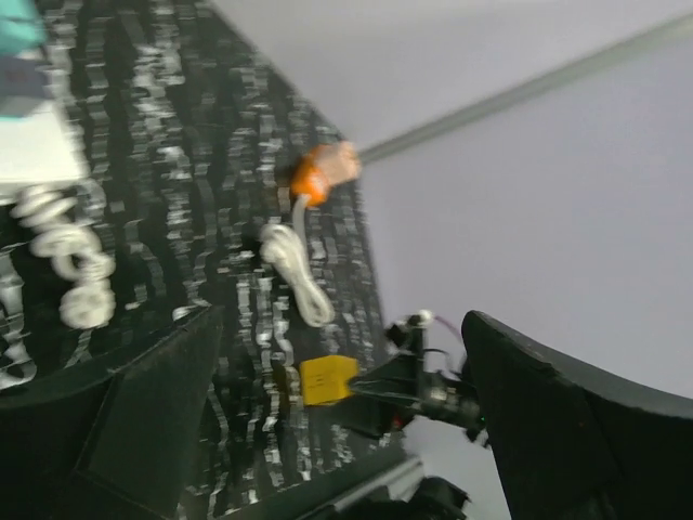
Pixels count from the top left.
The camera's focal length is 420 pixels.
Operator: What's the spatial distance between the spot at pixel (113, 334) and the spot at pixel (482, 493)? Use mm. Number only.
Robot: 786
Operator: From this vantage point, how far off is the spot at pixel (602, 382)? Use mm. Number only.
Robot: 83
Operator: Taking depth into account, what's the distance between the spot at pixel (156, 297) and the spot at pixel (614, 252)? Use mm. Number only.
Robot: 796
